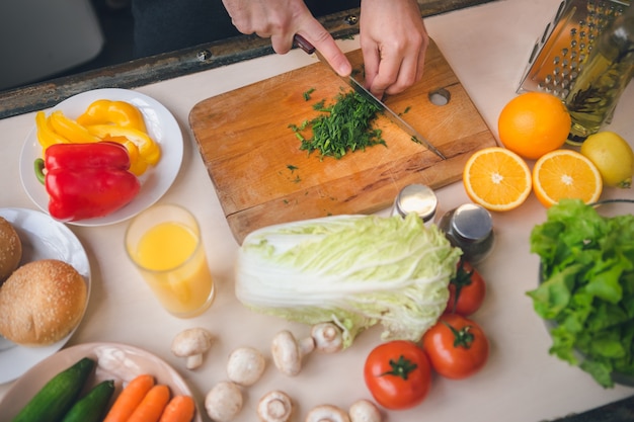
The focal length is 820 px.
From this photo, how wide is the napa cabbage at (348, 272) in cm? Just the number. 13.9
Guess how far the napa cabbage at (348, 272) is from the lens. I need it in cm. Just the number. 87.2
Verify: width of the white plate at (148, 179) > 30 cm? No
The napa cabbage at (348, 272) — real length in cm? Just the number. 22.8
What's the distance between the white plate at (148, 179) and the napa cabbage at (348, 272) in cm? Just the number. 29.1
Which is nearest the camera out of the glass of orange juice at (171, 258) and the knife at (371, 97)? glass of orange juice
